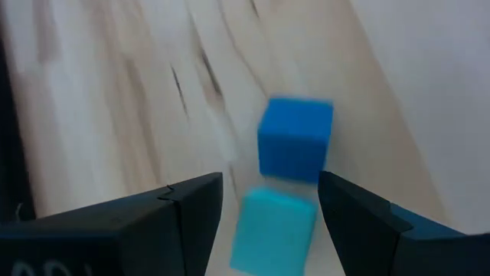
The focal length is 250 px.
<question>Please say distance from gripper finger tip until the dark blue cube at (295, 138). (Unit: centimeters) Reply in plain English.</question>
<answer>Measured at the fingertips, my distance to the dark blue cube at (295, 138) is 2.3 centimeters.</answer>
